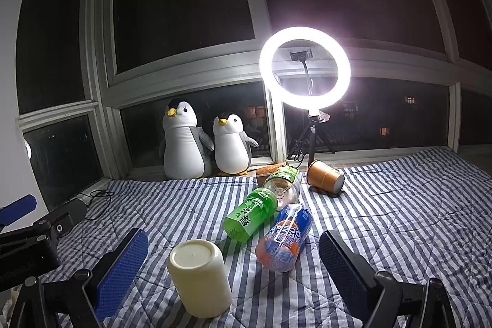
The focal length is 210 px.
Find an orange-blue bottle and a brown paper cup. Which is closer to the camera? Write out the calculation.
Orange-blue bottle: pixel (285, 239), depth ≈ 29.8 cm
Brown paper cup: pixel (324, 177), depth ≈ 49.9 cm
Compare the depths: 29.8 < 49.9
Closer: orange-blue bottle
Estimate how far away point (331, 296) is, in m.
0.24
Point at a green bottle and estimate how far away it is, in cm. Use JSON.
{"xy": [252, 213], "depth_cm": 39.8}
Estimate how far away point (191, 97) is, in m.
0.79
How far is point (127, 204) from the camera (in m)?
0.61
